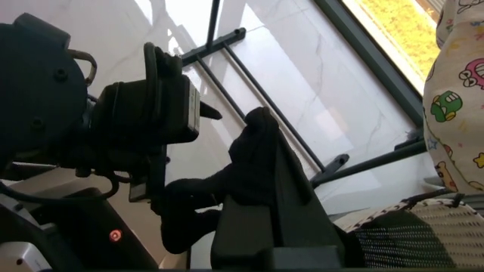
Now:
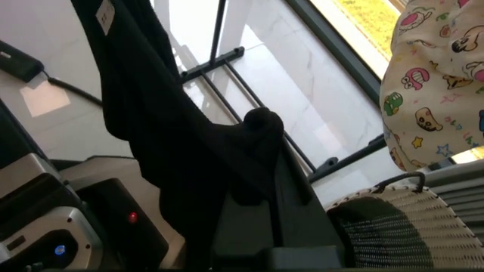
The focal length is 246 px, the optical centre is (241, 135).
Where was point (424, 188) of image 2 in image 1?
[461, 203]
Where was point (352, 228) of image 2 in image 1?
[364, 234]
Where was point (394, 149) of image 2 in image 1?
[442, 164]
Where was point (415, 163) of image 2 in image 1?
[475, 185]
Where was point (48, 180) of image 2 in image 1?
out of view
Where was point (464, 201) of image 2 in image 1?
out of view
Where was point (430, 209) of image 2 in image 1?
[464, 225]
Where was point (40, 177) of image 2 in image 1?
out of view
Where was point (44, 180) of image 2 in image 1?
out of view
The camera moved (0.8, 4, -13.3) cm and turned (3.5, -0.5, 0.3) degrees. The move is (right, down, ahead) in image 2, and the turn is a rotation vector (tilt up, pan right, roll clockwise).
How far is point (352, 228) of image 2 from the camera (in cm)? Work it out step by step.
Same point in image 1: (364, 234)
Lens distortion: small
With the camera's turn undone = (364, 234) rotated by (-3.5, 0.5, -0.3) degrees = (371, 252)
Shift in y = 252 − 228 = 24 px
Pixels from centre = 252 − 135 = 117 px
Depth = (focal length × move down − pixels from centre × move ahead) / shift = (246 × 4 − 117 × (-13.3)) / 24 = (984 − (-1556.1)) / 24 = 2540.1 / 24 = 105.8 cm
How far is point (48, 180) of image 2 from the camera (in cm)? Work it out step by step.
Same point in image 1: out of view, so can't triangulate
Depth by eye ≈ 46.1 cm
